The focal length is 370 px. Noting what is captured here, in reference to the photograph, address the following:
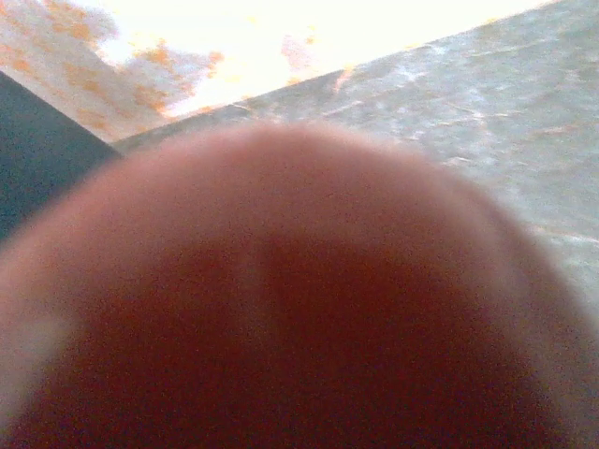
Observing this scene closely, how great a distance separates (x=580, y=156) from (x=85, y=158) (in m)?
0.43

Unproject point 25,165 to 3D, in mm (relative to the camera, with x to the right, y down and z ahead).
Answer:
(-241, -49, 314)

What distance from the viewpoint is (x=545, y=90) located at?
0.897 feet

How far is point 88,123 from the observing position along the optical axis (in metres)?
0.59

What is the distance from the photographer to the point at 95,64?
0.47 m

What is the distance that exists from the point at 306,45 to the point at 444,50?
143mm

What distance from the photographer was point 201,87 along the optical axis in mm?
477

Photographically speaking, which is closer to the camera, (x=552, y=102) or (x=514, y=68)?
(x=552, y=102)

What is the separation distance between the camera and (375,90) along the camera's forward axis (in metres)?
0.36

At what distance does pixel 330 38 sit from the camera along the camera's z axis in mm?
382

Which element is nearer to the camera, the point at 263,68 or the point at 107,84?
the point at 263,68

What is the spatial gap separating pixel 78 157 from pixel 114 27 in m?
0.17

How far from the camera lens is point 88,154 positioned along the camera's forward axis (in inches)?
14.84

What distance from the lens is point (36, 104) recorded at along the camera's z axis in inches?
13.81

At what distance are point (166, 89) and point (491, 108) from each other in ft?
1.32

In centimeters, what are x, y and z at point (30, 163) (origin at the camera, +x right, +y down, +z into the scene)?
(-23.9, -5.1, 31.8)
